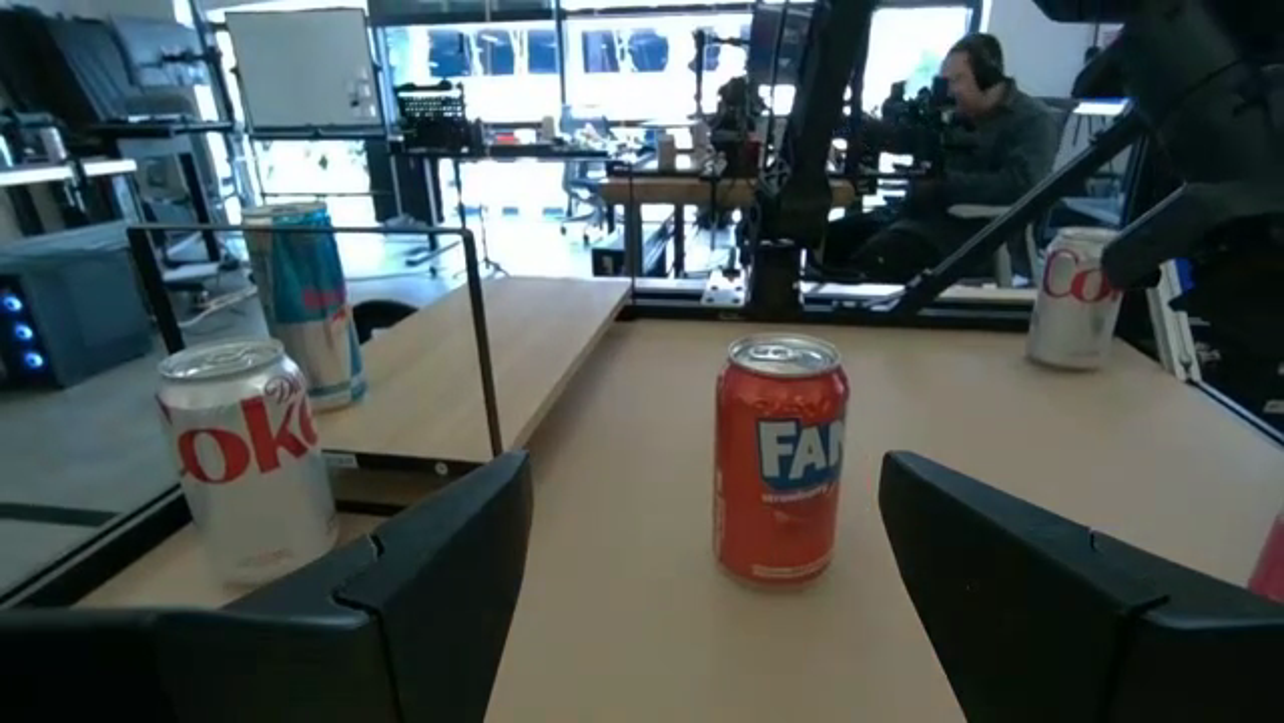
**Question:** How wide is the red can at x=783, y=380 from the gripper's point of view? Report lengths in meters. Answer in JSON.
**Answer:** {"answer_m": 0.060}

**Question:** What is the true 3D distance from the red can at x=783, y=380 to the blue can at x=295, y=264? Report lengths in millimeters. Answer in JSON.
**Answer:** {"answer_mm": 302}

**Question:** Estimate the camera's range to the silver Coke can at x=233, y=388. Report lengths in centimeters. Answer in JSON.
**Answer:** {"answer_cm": 30.9}

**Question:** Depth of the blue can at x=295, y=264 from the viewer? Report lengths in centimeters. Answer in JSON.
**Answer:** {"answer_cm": 39.5}

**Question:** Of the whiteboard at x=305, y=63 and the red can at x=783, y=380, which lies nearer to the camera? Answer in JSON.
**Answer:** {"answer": "red can"}

